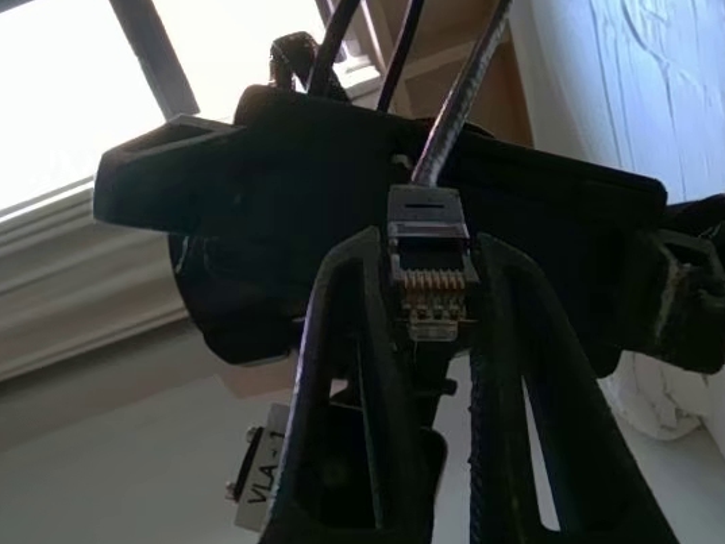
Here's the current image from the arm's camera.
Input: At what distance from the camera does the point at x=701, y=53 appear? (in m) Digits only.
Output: 1.49
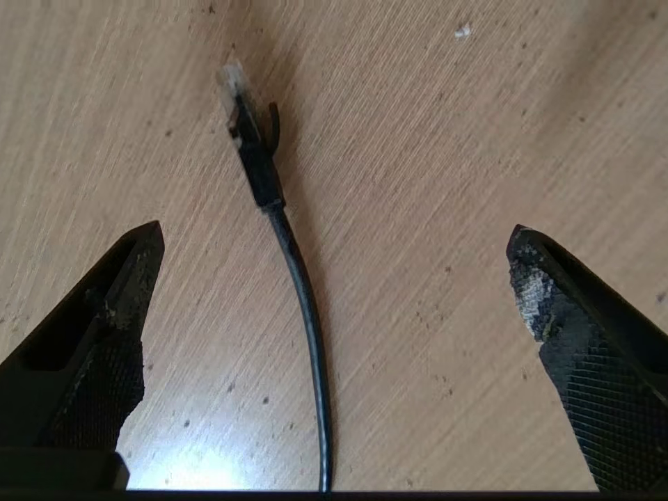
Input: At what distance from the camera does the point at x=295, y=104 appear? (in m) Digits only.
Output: 0.13
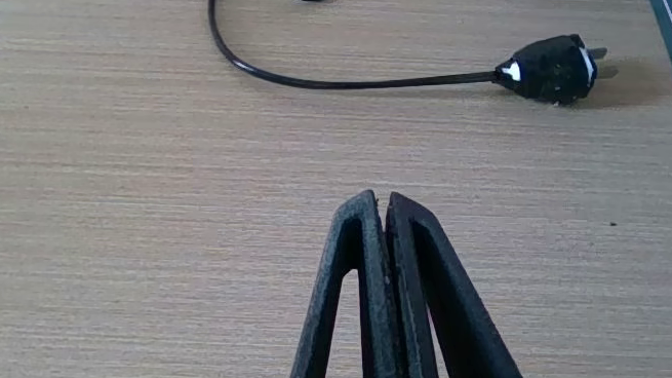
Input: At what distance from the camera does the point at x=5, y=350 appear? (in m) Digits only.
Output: 0.24
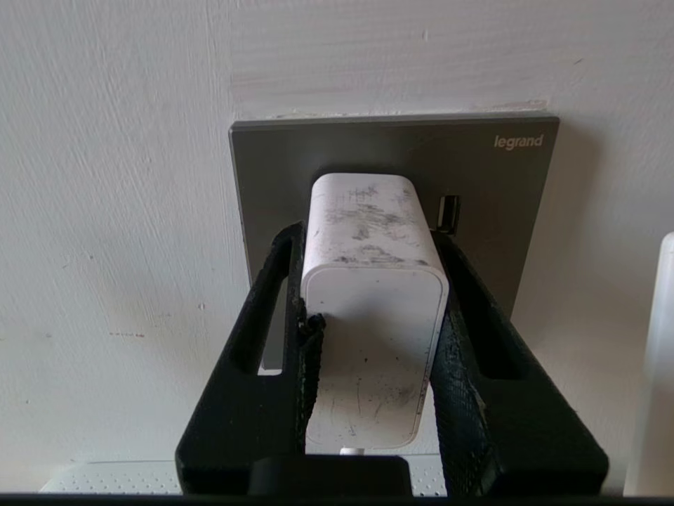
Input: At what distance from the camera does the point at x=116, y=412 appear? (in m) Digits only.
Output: 0.18
